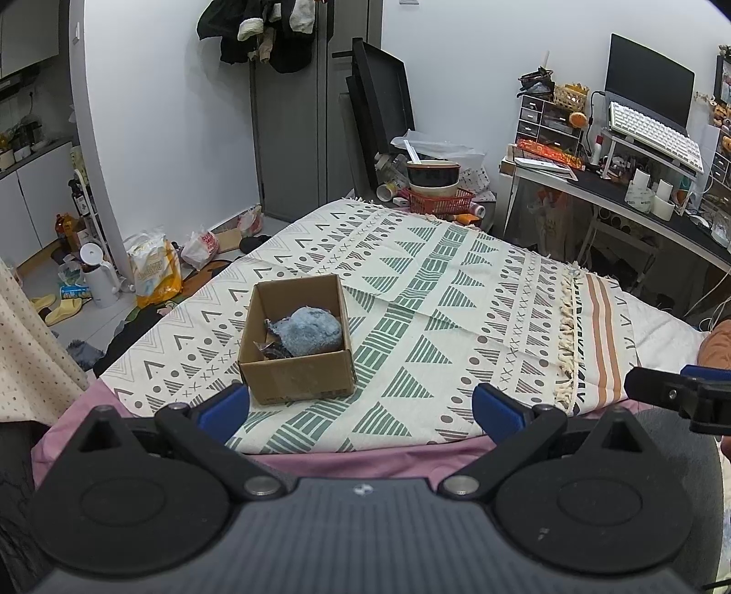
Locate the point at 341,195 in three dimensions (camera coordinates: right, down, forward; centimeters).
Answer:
(-10.3, -55.2, 166.1)

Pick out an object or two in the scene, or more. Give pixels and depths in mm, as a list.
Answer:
- brown cardboard box (297, 375): 455 mm
- red basket (439, 203): 950 mm
- white kettle (98, 274): 1208 mm
- purple sheet (357, 462): 409 mm
- patterned blanket (457, 293): 690 mm
- desk (601, 187): 723 mm

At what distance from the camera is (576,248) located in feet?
3.436

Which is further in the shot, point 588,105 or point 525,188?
point 525,188

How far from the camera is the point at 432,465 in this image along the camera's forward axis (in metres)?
0.422

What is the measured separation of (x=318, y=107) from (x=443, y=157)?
2.586ft

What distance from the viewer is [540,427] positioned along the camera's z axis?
0.261 ft

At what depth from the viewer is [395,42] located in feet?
3.509

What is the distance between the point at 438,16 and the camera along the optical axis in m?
0.920

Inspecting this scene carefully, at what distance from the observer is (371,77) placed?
91.3cm

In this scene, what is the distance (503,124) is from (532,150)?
0.905 ft

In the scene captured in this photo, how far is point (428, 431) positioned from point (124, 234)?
4.864 feet

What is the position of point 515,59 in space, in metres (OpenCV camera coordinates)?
(0.548, -0.874, 0.885)

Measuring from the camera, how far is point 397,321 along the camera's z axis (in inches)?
24.67

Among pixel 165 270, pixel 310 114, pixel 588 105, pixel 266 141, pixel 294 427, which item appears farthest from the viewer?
pixel 266 141

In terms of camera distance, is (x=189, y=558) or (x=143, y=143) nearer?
(x=189, y=558)

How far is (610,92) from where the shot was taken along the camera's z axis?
2.422ft

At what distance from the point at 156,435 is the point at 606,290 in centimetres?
91.5
